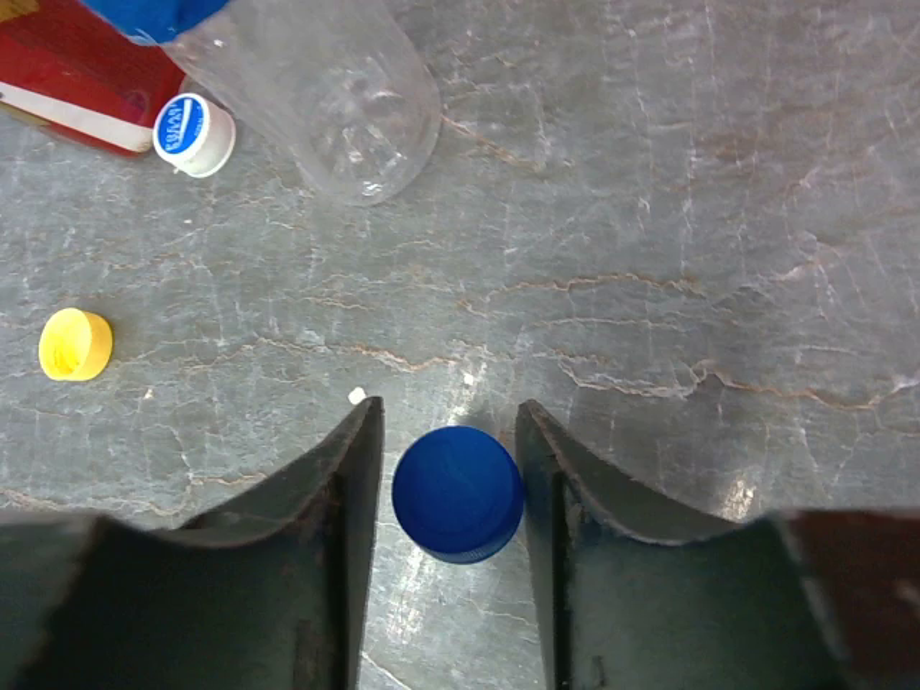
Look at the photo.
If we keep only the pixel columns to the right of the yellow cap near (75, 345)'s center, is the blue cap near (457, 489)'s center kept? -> Yes
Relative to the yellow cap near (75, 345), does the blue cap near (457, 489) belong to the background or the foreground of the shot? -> The foreground
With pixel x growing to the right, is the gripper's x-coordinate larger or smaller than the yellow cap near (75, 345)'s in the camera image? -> Larger
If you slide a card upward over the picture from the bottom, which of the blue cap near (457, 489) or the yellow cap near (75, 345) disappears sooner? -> The blue cap
